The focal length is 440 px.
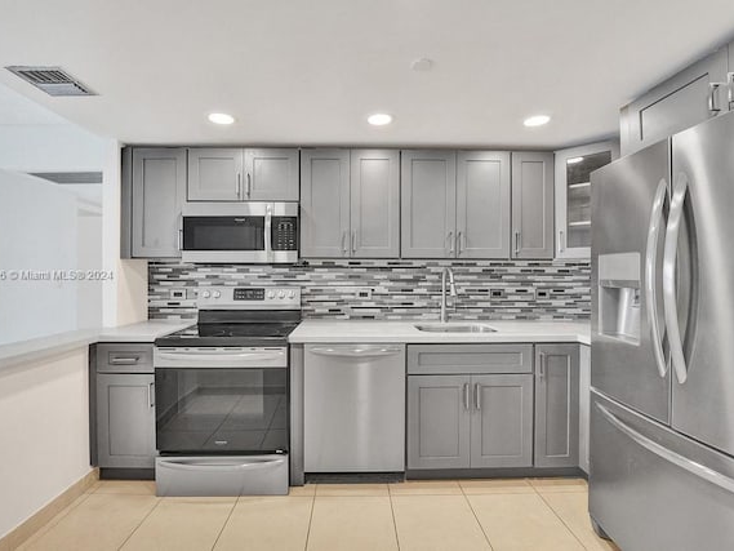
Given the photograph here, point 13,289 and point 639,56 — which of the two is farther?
point 13,289

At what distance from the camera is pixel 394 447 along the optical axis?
101 inches

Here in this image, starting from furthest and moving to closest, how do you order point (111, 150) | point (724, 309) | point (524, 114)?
point (111, 150)
point (524, 114)
point (724, 309)

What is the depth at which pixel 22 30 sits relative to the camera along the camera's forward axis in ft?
5.24

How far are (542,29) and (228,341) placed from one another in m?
2.07

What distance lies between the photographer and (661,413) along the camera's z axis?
157cm

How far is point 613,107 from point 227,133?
7.17ft

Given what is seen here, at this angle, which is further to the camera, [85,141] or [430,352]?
[85,141]

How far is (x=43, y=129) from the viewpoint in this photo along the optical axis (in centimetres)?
321

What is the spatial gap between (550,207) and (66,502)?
11.0 feet

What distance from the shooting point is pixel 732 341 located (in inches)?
50.6

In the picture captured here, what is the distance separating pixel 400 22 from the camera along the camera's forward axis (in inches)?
62.1

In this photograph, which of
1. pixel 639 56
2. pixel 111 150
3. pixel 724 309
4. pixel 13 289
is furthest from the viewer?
pixel 13 289

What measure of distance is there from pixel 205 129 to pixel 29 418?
178 cm

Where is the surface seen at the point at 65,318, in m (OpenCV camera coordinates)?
(-2.55, 0.36, 3.69)

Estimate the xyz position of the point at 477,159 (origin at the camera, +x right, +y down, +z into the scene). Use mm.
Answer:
(752, -789, 3031)

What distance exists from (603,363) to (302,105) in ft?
6.23

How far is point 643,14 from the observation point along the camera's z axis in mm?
1541

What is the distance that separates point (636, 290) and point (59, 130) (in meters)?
3.80

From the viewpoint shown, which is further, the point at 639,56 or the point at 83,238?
the point at 83,238

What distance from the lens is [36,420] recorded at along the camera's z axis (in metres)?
2.11

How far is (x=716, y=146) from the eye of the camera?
1337 mm

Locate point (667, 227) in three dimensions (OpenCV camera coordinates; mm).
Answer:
(946, -150, 1420)
